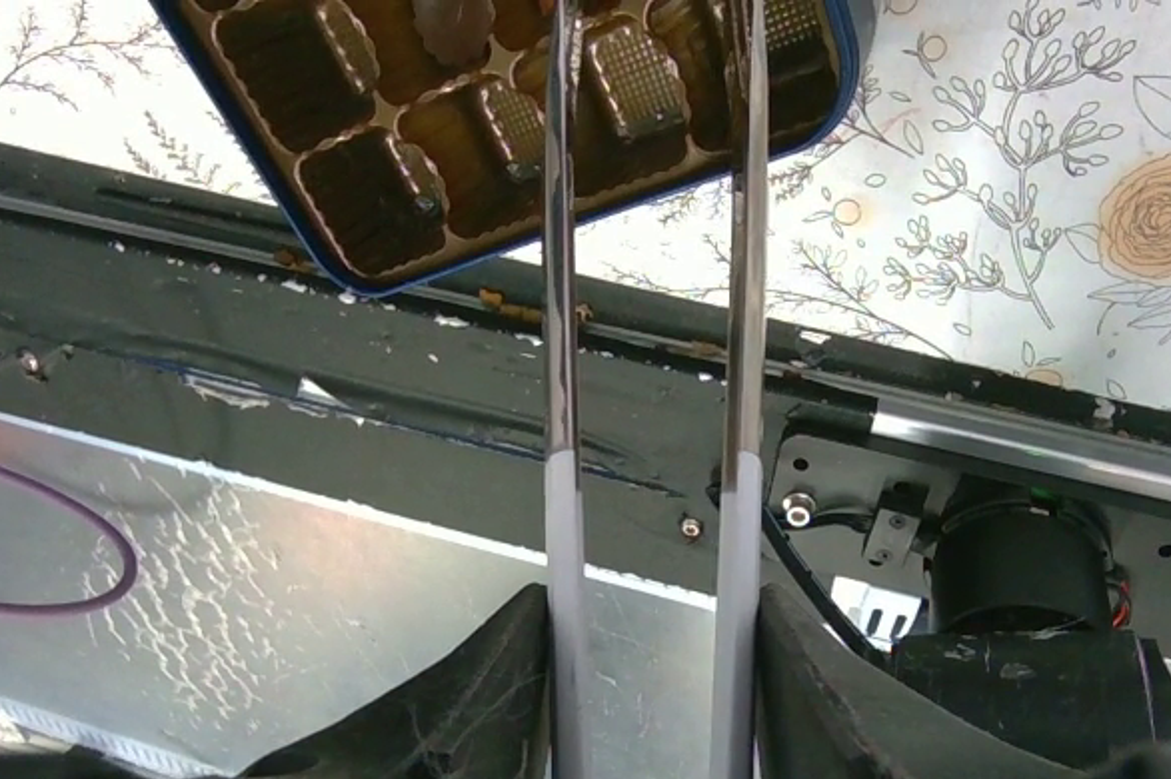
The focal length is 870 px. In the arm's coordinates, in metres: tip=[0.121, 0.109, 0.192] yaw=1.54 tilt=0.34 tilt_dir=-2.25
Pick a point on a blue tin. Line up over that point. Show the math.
Blue tin: pixel (368, 200)
Going straight down, the gripper lands at: (810, 208)
Offset right in the picture ≈ -0.146 m
Offset up in the picture ≈ 0.003 m
Picture right, in the arm's axes = (cos(yaw), sin(yaw)) = (cos(1.54), sin(1.54)) = (0.031, 1.000)
Picture up, in the arm's axes = (-sin(yaw), cos(yaw)) = (-1.000, 0.031)
Move = offset right × picture right + offset up × picture up = -0.146 × (0.031, 1.000) + 0.003 × (-1.000, 0.031) = (-0.008, -0.146) m
Target = tip + move = (0.121, 0.109) + (-0.008, -0.146) = (0.113, -0.037) m
Length of the move = √((-0.008)² + (-0.146)²) = 0.146 m
Lined up before moving (within 0.02 m)? 0.146 ≥ 0.02, so no
